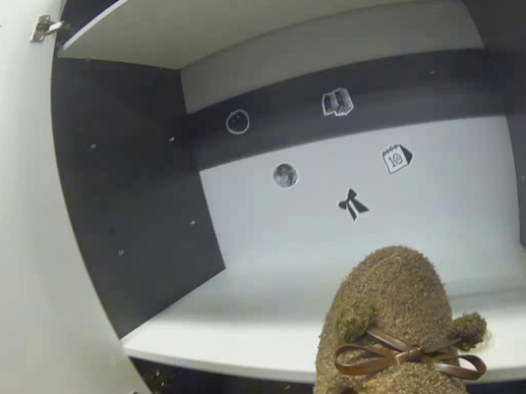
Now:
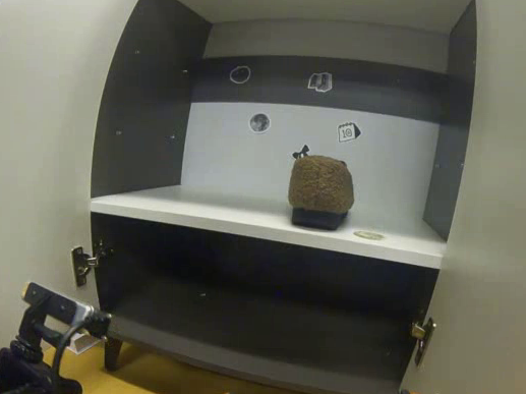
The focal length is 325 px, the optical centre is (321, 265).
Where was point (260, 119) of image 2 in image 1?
[285, 171]
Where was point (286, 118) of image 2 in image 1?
[314, 161]
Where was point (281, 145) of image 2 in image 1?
[322, 196]
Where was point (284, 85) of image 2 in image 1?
[295, 119]
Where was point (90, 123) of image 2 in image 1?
[75, 258]
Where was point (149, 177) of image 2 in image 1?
[188, 278]
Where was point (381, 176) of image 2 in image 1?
[453, 208]
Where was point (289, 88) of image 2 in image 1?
[303, 121]
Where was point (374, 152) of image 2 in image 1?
[437, 176]
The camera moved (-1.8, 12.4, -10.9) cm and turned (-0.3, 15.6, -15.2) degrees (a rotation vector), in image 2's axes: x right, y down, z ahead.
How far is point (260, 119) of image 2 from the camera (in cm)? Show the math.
Match in image 1: (285, 171)
Lens distortion: too large to triangulate
Depth: about 55.8 cm
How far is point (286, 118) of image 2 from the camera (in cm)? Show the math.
Match in image 1: (314, 161)
Lens distortion: too large to triangulate
Depth: about 55.3 cm
